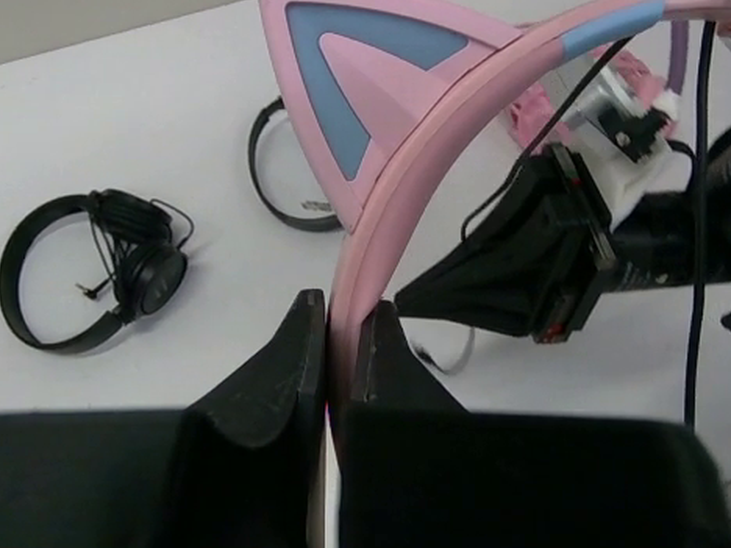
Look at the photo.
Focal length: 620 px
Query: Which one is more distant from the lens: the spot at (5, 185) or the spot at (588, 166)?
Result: The spot at (5, 185).
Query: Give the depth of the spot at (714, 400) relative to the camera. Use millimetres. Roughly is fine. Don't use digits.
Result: Five hundred fifty-eight millimetres.
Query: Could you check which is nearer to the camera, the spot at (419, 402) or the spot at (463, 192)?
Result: The spot at (419, 402).
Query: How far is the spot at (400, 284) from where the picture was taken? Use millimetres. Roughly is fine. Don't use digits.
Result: Five hundred ninety-four millimetres.
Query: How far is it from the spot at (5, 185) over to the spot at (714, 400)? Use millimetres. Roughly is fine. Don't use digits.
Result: Seven hundred twenty-two millimetres.
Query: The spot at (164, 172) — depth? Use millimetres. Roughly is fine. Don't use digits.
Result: Six hundred thirty-seven millimetres.
